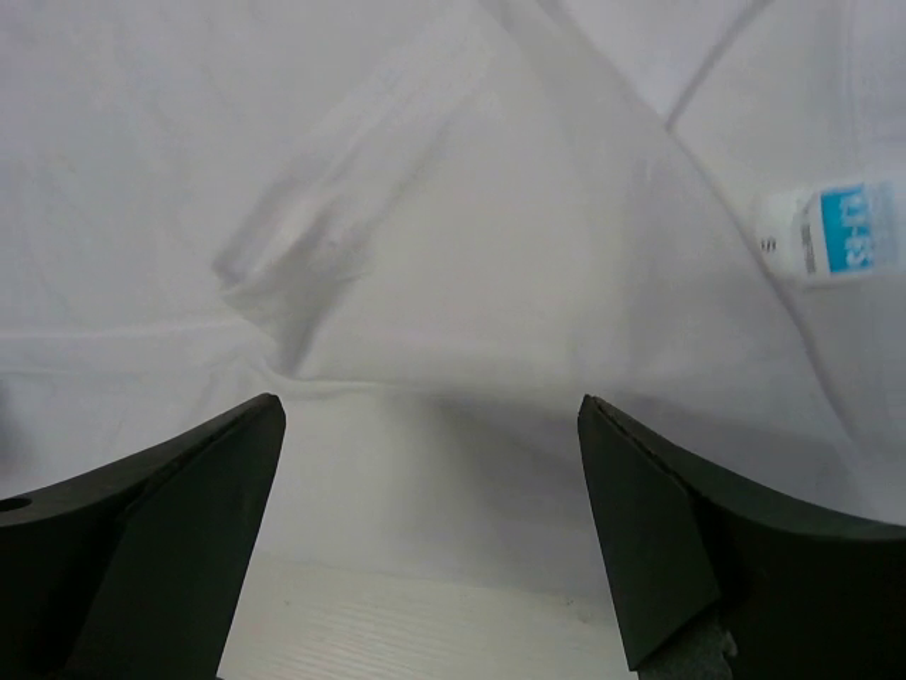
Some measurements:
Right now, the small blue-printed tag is 12 cm from the gripper tips.
